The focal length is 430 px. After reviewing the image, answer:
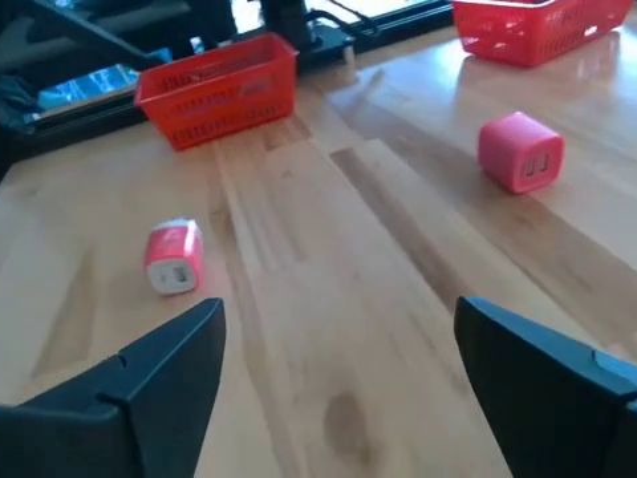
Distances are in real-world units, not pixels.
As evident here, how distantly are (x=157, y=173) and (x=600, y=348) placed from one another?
0.352 meters

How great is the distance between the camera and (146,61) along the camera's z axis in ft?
1.549

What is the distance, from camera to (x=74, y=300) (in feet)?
0.882

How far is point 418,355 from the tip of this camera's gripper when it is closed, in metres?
0.096

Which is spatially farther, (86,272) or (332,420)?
(86,272)

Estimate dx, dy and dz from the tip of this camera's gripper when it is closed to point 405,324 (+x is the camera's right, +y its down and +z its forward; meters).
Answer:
(0.033, 0.022, 0.096)

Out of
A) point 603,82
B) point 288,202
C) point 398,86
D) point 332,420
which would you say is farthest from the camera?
point 398,86

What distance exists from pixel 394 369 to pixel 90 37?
46.1 centimetres

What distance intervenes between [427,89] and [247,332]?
305 mm

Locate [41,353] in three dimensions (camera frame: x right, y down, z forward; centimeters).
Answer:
(-15.6, 6.5, 23.7)

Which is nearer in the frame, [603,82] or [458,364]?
[458,364]

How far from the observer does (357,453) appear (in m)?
0.164

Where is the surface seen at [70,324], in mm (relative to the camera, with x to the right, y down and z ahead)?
(-148, 51, 252)

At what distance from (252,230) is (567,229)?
0.614 feet

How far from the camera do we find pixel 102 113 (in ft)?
1.622

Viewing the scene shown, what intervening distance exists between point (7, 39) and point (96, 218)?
2.074 feet

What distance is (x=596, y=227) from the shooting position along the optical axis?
23.0 centimetres

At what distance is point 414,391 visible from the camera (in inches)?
7.05

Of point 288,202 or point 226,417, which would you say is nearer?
point 226,417

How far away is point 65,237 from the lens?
1.086ft

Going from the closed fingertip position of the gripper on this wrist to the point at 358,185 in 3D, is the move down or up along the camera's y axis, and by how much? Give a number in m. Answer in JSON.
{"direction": "up", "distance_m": 0.056}

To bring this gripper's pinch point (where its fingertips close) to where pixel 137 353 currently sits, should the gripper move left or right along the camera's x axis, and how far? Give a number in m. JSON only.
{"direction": "left", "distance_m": 0.039}

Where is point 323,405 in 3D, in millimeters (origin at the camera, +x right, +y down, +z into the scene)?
(2, 70, 182)

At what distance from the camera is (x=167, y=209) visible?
13.18 inches

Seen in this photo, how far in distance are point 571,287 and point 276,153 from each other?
0.247 metres

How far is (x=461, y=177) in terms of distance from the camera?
289mm

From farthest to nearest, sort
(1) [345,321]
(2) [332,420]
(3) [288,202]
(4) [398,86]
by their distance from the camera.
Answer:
(4) [398,86]
(3) [288,202]
(1) [345,321]
(2) [332,420]
